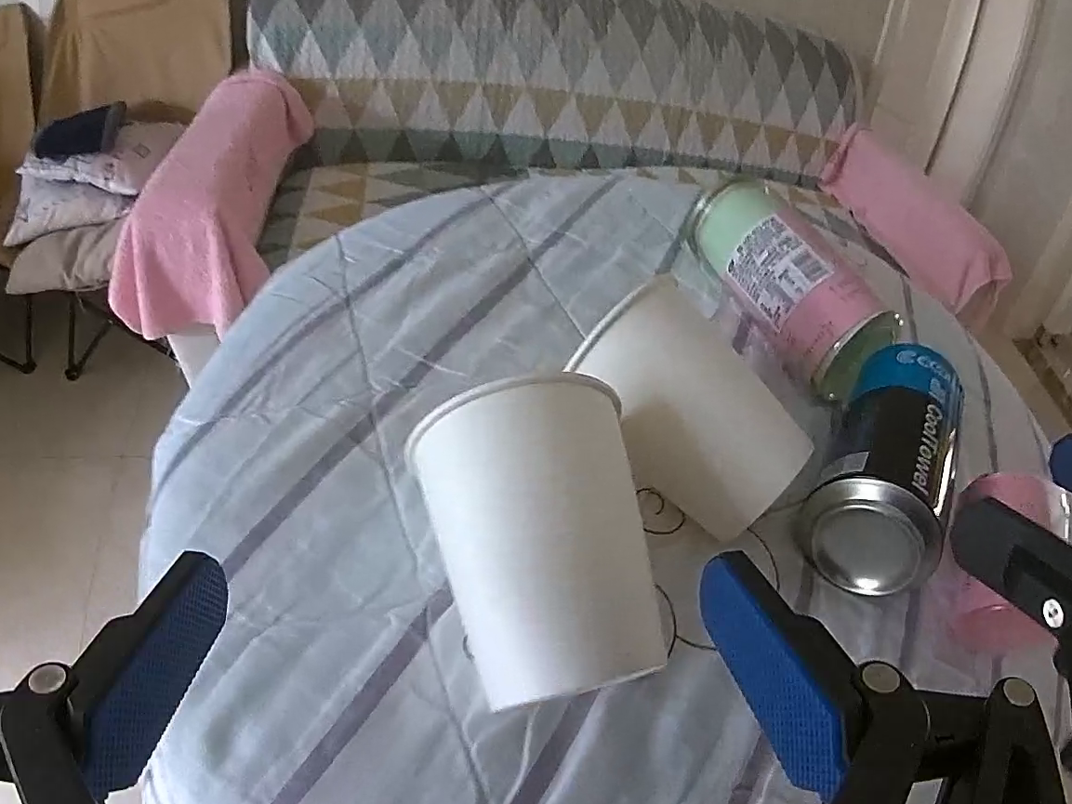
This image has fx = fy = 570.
[INFO] viewer distance to the black-and-blue can: 17 cm
[INFO] true width of the white paper cup at (521, 468): 6 cm
